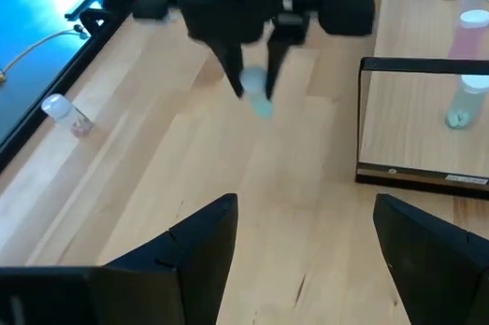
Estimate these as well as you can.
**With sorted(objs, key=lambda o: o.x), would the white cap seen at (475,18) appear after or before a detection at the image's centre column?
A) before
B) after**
B

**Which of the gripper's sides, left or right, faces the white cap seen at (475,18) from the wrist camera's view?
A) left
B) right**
B

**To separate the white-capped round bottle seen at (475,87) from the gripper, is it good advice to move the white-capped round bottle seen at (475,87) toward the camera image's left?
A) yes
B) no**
B

